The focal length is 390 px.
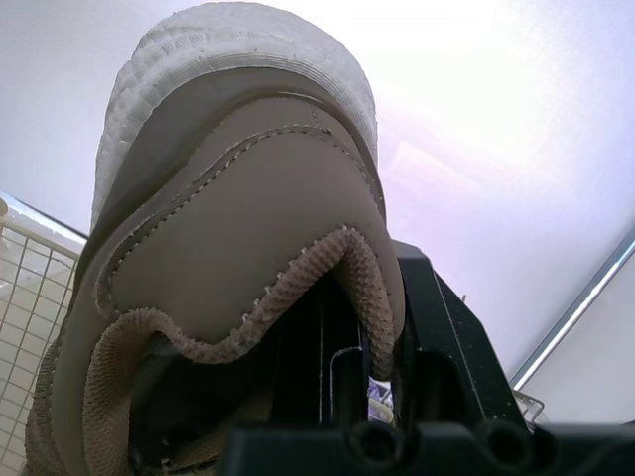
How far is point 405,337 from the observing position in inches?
2.51

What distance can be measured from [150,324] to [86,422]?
0.084 ft

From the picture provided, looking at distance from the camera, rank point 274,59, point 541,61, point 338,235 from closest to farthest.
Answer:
1. point 338,235
2. point 274,59
3. point 541,61

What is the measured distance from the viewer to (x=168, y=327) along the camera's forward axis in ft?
0.193

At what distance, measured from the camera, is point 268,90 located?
0.077m

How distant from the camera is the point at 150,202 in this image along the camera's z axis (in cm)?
6.7

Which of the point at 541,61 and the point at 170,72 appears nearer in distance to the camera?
the point at 170,72

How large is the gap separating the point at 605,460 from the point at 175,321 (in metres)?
0.060

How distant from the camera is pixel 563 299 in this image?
867mm

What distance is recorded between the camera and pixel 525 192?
81.3 centimetres

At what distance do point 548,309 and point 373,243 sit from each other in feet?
3.203

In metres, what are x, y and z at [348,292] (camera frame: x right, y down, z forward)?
(0.005, 0.009, 0.064)

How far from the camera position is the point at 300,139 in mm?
66

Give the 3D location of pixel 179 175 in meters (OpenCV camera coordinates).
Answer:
(-0.024, -0.011, 0.067)

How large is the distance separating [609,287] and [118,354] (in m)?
1.028

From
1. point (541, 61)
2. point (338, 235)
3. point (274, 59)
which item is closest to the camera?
point (338, 235)

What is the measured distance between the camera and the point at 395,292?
6.3cm

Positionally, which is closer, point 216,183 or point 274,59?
point 216,183

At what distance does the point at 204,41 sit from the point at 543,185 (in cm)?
87.5

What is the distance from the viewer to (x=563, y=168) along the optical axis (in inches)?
31.33

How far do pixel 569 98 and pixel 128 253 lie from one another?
2.977 ft

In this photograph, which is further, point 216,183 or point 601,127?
point 601,127

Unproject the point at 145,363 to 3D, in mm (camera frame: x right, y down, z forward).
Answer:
(-32, 23, 69)
